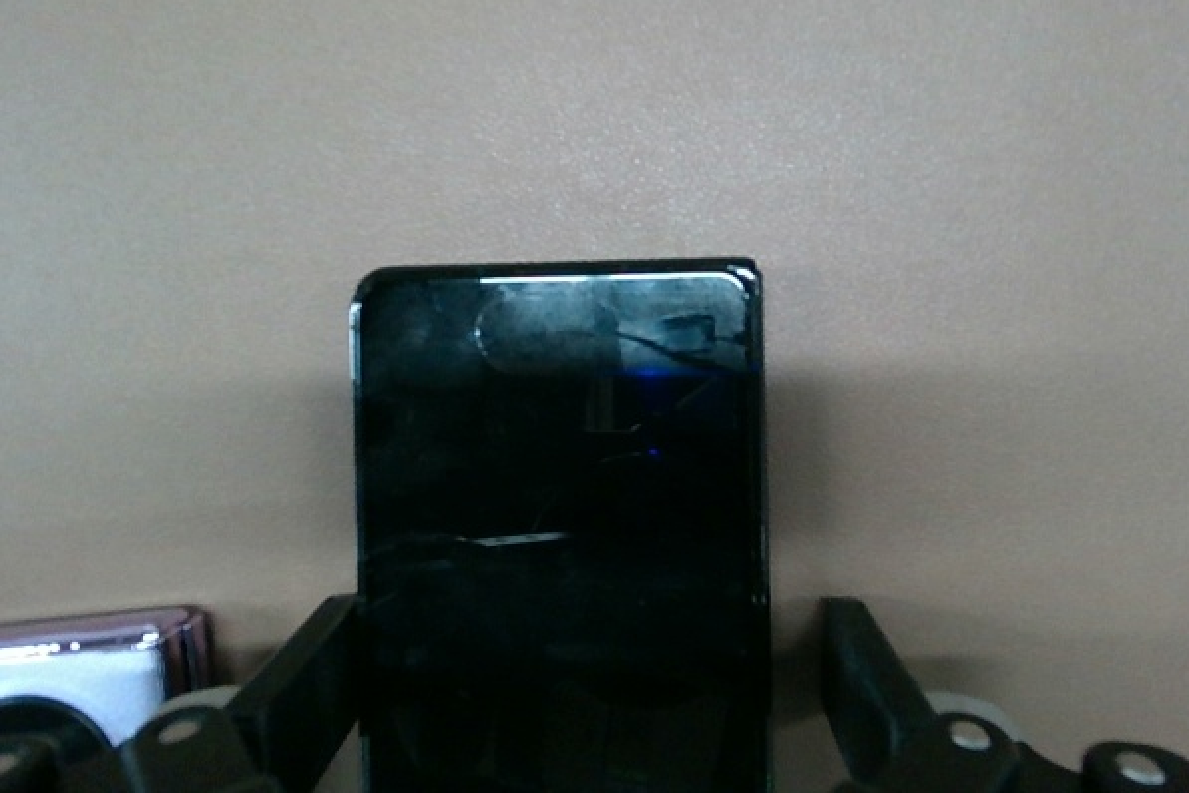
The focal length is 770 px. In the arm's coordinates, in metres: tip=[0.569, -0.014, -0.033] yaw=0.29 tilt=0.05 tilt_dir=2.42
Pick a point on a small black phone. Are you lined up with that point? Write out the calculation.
Small black phone: at (564, 588)
Where the gripper would land: (595, 615)
Error right in the image ≈ -0.001 m
Error up in the image ≈ 0.021 m
Image right, in the arm's axes = (cos(yaw), sin(yaw)) = (cos(0.29), sin(0.29)) = (0.958, 0.286)
Image up, in the arm's axes = (-sin(yaw), cos(yaw)) = (-0.286, 0.958)
Move = error right * image right + error up * image up = -0.001 * (0.958, 0.286) + 0.021 * (-0.286, 0.958) = (-0.007, 0.020) m
Goal = tip + move = (0.569, -0.014) + (-0.007, 0.020) = (0.562, 0.006) m
Length of the move = sqrt((-0.007)^2 + 0.020^2) = 0.021 m
Lined up (within 0.02 m)? 0.021 >= 0.02, so no
